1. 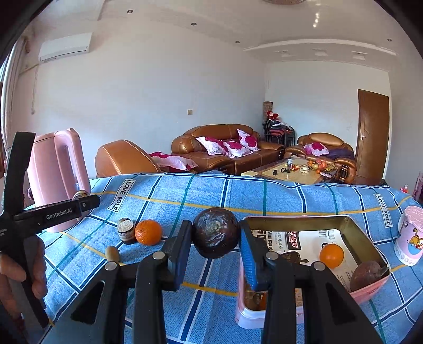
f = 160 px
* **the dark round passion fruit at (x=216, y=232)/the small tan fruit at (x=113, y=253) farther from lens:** the small tan fruit
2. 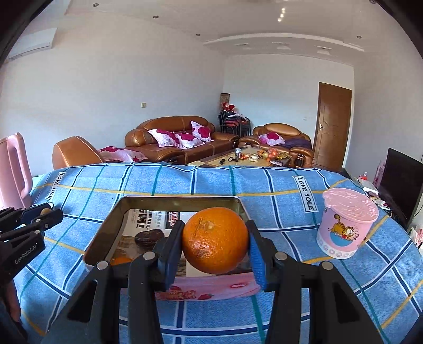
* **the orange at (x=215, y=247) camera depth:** 4 inches
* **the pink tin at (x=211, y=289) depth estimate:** 5 inches
